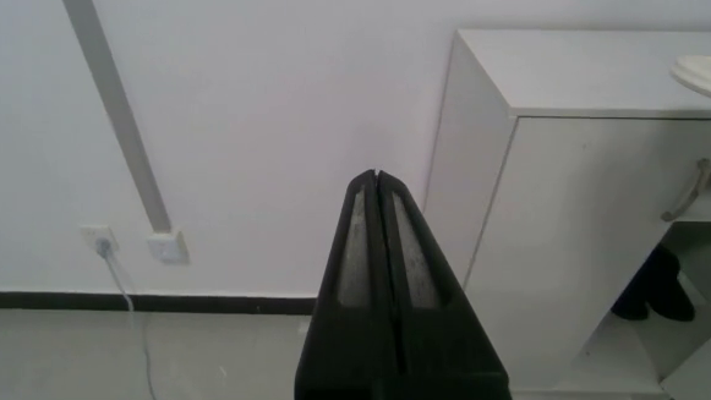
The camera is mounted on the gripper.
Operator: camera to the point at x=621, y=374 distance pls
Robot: about 831 mm
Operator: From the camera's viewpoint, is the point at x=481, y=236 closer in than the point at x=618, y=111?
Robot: nope
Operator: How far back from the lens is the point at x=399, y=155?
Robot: about 738 mm
